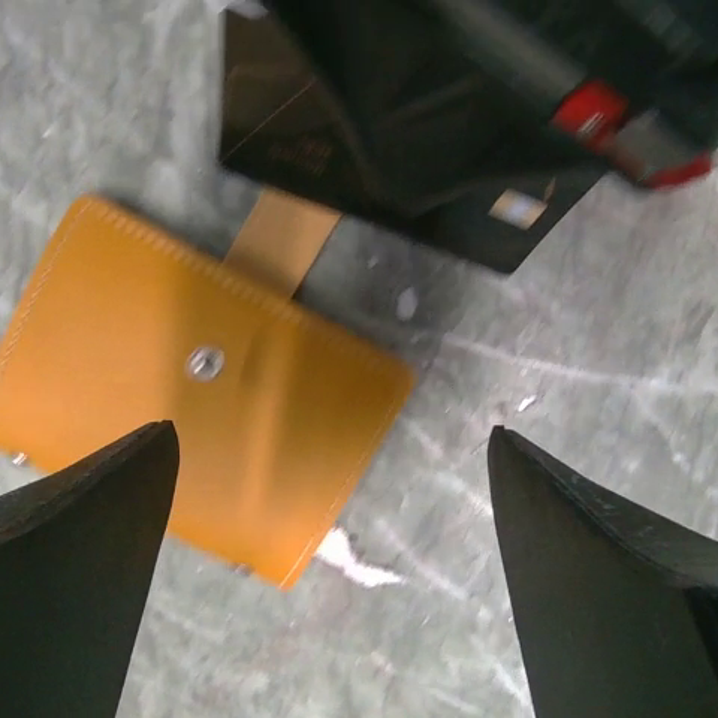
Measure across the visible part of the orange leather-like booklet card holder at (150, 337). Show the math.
Physical size ≈ 10.4 cm
Opposite edges: (18, 307), (355, 483)
Apparent size = √((355 - 18)² + (483 - 307)²) = 380 px
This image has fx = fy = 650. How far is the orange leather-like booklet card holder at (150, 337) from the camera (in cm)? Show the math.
Distance from the camera = focal length · physical size / apparent size = 650 · 10.4 / 380 = 17.8 cm
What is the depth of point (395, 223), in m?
0.17
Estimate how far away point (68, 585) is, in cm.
9.5
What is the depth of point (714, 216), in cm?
17.6
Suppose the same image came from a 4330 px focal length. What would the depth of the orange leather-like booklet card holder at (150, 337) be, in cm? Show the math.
Distance from the camera = focal length · physical size / apparent size = 4330 · 10.4 / 380 = 118.5 cm
